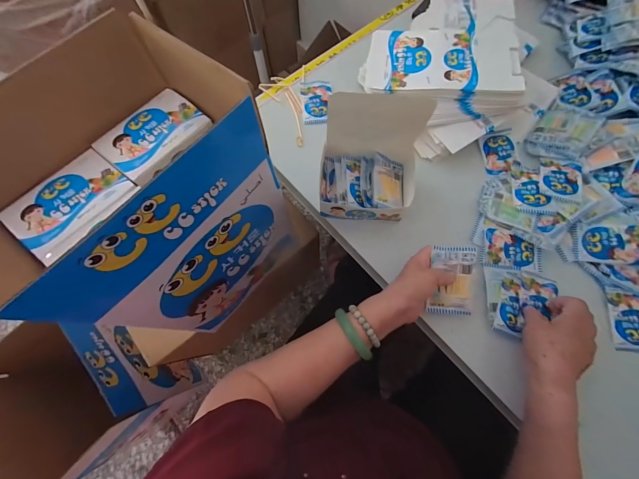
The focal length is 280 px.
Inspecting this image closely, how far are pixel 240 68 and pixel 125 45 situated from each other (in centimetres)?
75.2

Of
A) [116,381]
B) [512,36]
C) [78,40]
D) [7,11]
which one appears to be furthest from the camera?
[7,11]

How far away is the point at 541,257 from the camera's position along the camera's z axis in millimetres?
467

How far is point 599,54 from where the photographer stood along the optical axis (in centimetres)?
56.3

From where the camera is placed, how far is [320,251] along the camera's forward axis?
114.1 centimetres

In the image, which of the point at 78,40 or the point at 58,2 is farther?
the point at 58,2

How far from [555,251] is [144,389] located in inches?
36.24

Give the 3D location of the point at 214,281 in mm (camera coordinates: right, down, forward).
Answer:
(-186, 74, 501)

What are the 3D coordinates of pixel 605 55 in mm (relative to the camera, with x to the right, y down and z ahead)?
(562, -361, 556)

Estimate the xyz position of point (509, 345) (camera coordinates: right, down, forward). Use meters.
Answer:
(0.281, 0.157, 0.418)

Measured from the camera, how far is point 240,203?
41.3cm

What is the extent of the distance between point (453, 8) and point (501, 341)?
1.982 ft

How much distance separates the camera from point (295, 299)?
110.2cm

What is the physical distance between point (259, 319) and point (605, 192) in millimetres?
1003

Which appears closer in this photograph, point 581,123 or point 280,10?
point 581,123

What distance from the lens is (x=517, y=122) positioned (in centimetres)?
53.9

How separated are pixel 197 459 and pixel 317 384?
7.04 inches

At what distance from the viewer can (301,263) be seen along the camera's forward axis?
3.594 feet

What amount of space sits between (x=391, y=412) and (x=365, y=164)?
0.398 m

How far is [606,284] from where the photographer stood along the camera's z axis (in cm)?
45.7

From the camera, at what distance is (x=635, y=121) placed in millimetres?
518

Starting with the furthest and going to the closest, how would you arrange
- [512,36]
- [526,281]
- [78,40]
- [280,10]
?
[280,10]
[512,36]
[526,281]
[78,40]
